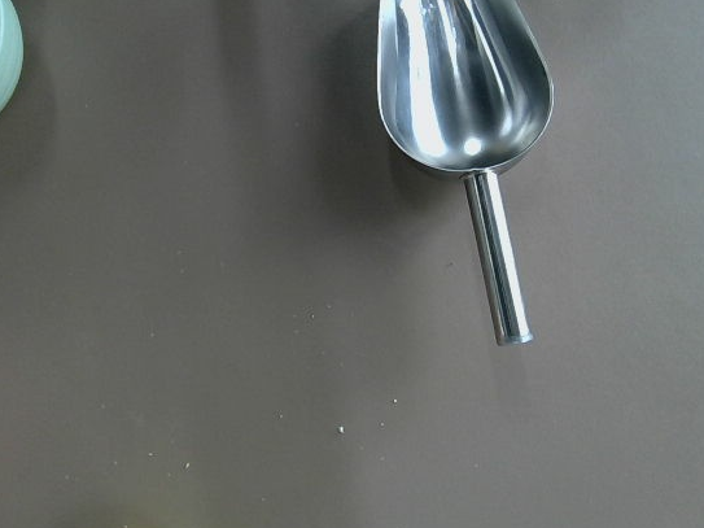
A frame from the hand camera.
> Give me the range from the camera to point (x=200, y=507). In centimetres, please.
That's 37.2 centimetres.
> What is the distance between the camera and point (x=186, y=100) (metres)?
The depth is 0.389 metres.
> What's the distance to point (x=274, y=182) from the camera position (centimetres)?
Close to 38.1 centimetres.
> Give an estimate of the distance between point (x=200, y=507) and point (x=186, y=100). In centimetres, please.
About 25.6 centimetres, straight-line.
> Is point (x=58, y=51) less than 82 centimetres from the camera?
yes
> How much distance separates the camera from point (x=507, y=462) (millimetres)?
358 millimetres, roughly.
